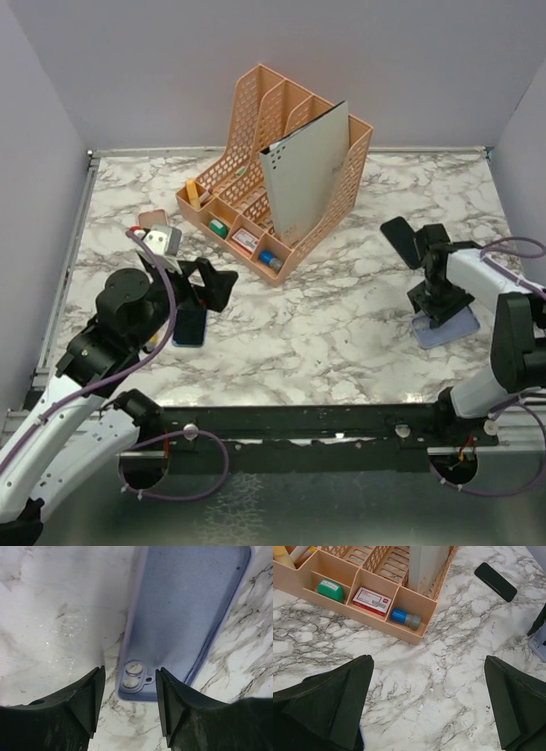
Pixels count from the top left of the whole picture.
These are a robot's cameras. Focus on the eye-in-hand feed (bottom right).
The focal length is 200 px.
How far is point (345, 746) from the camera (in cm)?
10.6
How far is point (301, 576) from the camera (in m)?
0.350
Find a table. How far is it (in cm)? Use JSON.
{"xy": [427, 704], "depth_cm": 39.2}
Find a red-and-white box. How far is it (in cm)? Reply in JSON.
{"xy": [372, 601], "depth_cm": 40.4}
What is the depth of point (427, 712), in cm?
38.5
